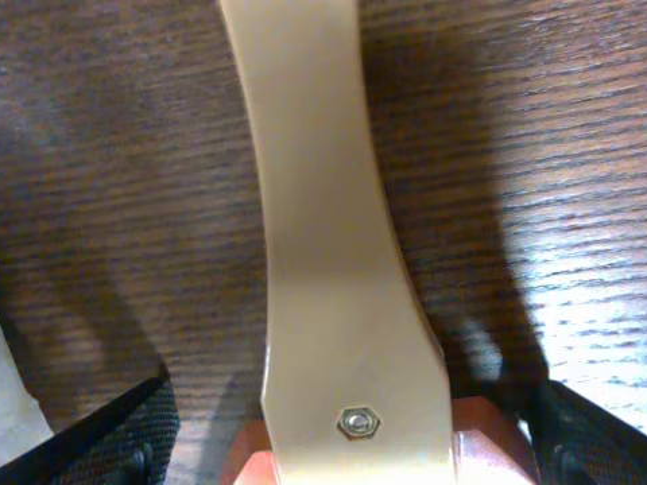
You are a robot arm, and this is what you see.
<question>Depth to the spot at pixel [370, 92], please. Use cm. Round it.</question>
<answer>8</answer>
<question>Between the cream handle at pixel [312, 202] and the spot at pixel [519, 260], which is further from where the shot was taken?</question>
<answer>spot at pixel [519, 260]</answer>
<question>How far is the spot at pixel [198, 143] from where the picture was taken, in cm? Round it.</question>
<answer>8</answer>
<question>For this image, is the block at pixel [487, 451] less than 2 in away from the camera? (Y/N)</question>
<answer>N</answer>
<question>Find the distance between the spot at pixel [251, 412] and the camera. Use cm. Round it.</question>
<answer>10</answer>
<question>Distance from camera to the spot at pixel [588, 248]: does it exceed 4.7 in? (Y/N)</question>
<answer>N</answer>
